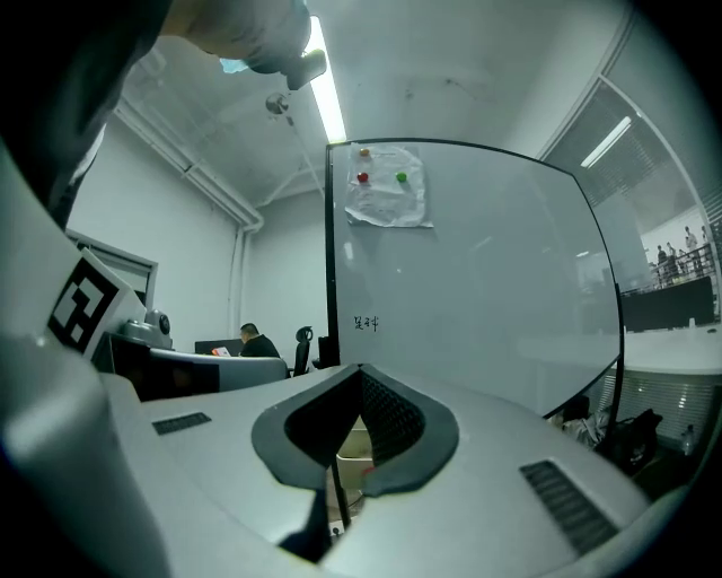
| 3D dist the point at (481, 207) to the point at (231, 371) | 56.5 centimetres |
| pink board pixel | Pink board not visible |
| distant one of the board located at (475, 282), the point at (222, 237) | The point at (222, 237) |
